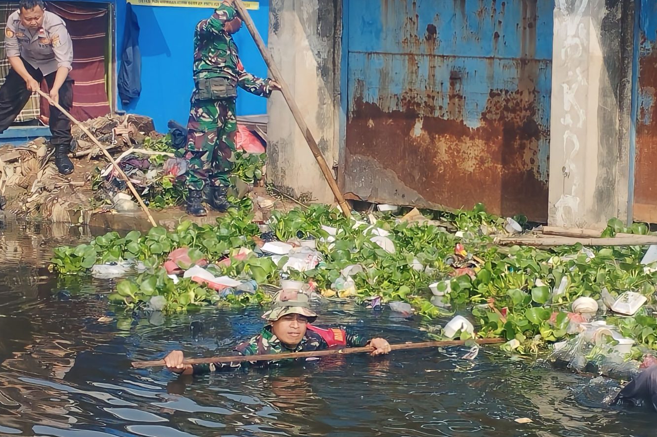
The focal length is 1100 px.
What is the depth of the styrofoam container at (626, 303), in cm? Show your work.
Endpoints: (618, 313), (639, 292)
Real size: about 20.7 cm
Apparent size = sqrt((639 - 618)^2 + (313 - 292)^2) = 30 px
Distance from the camera = focal length * real size / apparent size = 1100 * 20.7 / 30 = 759.0 cm
